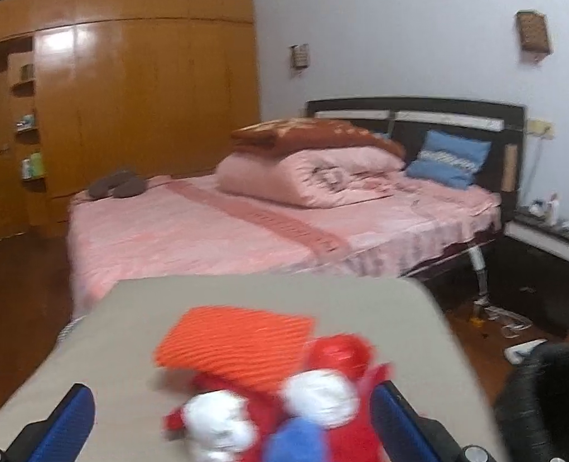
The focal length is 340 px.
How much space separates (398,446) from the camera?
82mm

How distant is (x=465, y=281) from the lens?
1.439 meters

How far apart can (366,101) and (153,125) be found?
1.965 meters

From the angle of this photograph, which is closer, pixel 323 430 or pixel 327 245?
pixel 323 430

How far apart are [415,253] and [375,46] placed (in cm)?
182.0

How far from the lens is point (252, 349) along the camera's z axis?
28.6 centimetres

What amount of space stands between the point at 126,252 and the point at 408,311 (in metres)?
0.752

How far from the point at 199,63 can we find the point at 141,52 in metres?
0.605

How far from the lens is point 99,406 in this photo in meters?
0.290

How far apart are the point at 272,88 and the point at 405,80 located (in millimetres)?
1648

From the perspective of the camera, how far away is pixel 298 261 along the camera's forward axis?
90.2 cm

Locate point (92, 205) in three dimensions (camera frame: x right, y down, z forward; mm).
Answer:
(-994, -166, 1591)

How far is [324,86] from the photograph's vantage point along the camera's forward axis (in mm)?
2800

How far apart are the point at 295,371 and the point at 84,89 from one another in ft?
10.705

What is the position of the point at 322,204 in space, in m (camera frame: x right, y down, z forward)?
(0.147, -0.102, 1.303)

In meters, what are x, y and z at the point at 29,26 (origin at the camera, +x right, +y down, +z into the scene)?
(-2.163, -2.047, 2.061)

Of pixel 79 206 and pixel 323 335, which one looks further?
pixel 79 206

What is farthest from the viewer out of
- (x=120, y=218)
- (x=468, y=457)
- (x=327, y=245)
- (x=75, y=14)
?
(x=75, y=14)

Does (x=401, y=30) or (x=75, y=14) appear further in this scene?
(x=75, y=14)

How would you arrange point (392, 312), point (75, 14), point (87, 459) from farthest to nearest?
point (75, 14) > point (392, 312) > point (87, 459)

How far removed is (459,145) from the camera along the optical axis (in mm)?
1758

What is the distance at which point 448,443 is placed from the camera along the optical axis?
0.230ft

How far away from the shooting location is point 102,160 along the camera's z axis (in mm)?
2840
